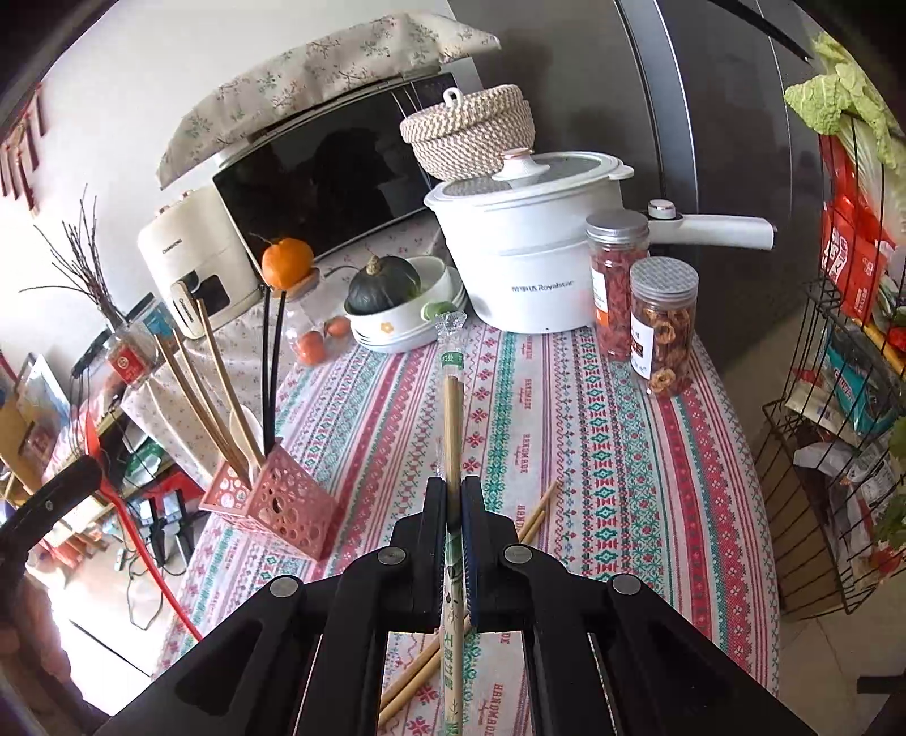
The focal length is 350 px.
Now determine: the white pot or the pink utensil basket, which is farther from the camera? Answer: The white pot is the more distant one.
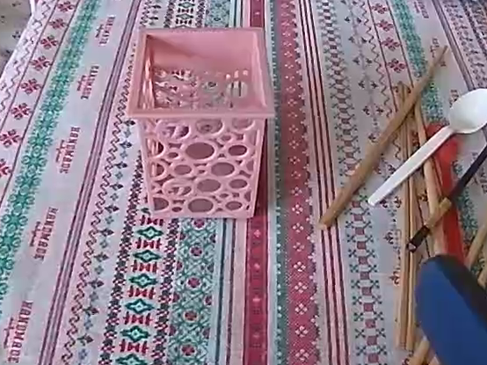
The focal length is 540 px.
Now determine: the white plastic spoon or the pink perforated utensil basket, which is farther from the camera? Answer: The white plastic spoon is the more distant one.
